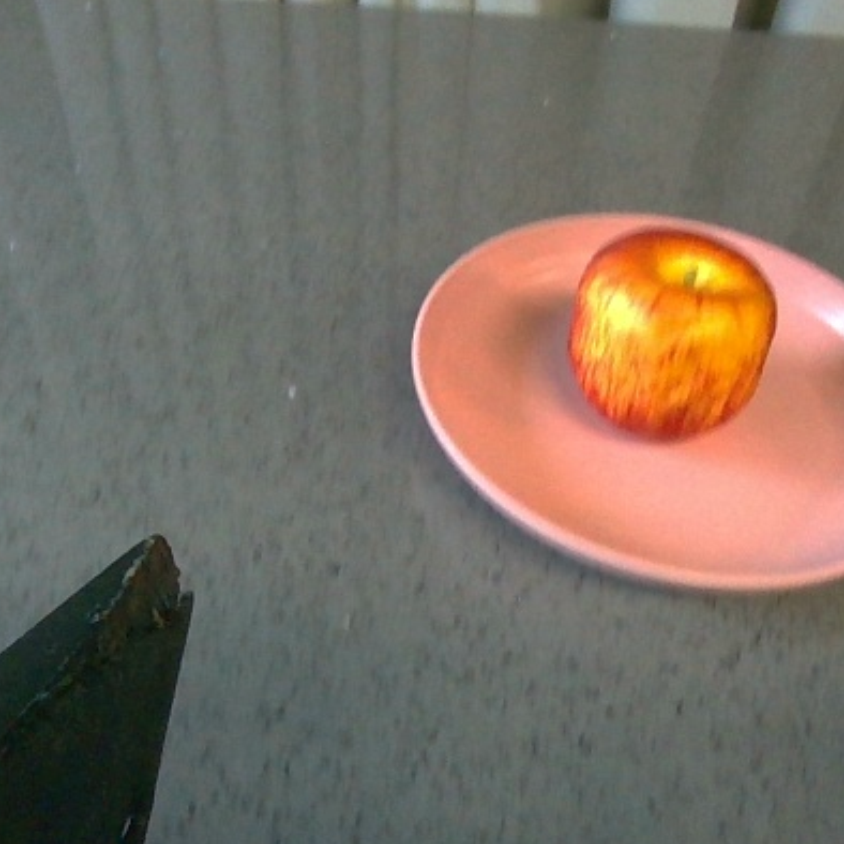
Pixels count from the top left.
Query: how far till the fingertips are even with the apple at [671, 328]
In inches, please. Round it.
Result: About 6 inches along the axis.
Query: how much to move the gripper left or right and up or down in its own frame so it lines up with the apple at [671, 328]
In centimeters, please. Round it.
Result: Move the gripper 6 centimeters to the right and 6 centimeters down.
